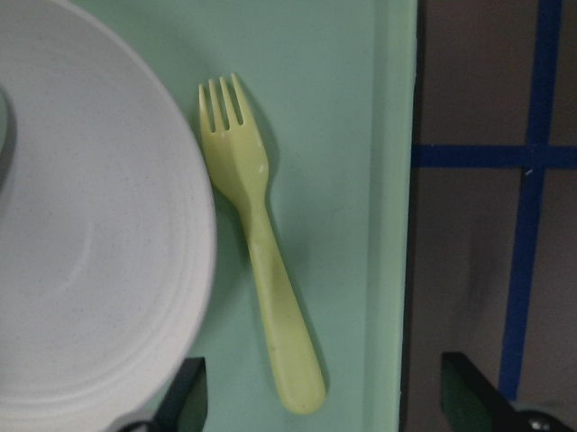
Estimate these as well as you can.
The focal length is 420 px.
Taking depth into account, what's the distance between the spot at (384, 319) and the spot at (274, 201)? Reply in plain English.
The spot at (274, 201) lies at a distance from the spot at (384, 319) of about 7 cm.

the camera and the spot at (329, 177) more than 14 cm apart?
yes

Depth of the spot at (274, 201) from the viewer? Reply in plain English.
In camera coordinates, the spot at (274, 201) has a depth of 19 cm.

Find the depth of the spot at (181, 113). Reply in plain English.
In this image, the depth of the spot at (181, 113) is roughly 17 cm.

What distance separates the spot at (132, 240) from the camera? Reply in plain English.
Seen from the camera, the spot at (132, 240) lies at a depth of 19 cm.

